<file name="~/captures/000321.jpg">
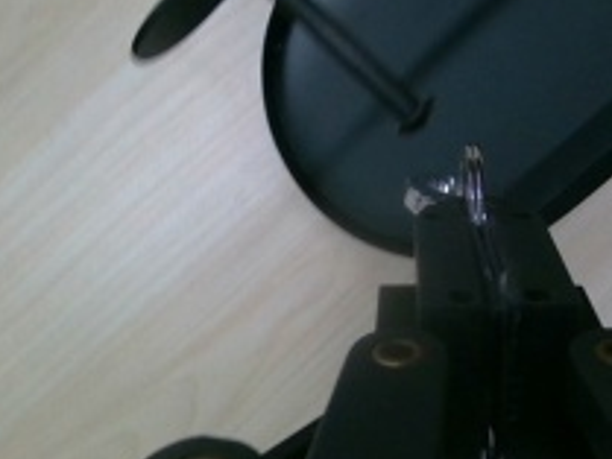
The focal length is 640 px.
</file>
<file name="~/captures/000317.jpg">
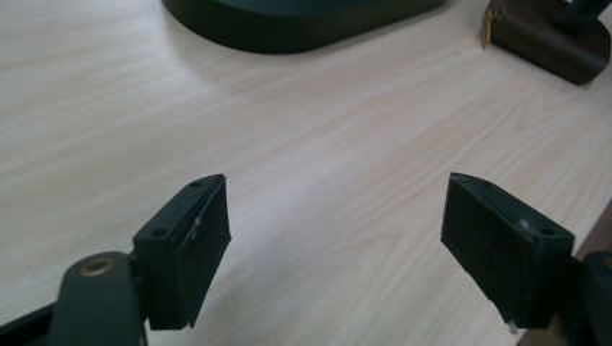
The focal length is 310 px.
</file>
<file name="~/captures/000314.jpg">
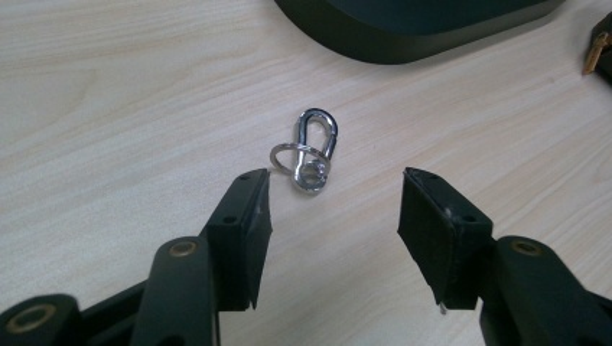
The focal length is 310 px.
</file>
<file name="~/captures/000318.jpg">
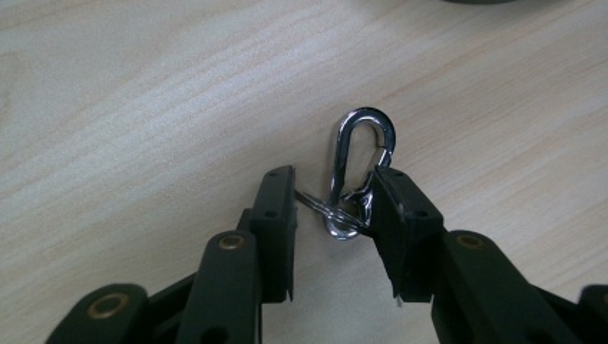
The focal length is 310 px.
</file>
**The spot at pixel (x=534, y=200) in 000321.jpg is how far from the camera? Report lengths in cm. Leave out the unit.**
28.3

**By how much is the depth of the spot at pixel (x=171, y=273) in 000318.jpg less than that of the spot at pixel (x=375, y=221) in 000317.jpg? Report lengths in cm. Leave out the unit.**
5.3

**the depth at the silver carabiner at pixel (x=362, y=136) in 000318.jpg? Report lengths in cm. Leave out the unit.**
11.6

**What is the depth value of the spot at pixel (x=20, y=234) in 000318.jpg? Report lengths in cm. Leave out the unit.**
10.1

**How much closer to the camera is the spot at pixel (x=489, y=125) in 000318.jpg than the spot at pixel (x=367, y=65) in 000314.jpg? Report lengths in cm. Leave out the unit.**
7.3

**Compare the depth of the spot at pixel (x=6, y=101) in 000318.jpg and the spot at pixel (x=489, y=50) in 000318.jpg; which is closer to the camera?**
spot at pixel (x=6, y=101) in 000318.jpg

